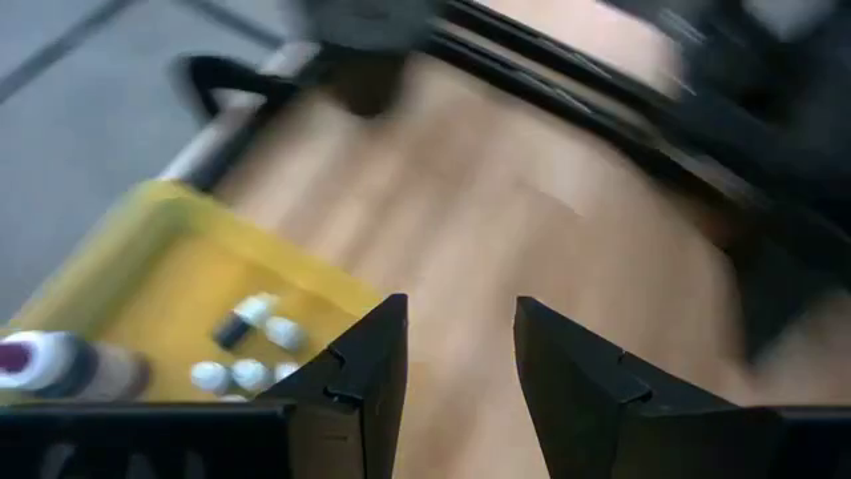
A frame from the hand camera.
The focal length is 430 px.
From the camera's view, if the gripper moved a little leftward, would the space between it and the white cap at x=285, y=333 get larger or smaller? smaller
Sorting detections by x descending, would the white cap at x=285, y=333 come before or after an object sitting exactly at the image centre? after
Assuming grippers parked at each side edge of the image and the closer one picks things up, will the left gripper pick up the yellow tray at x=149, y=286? yes
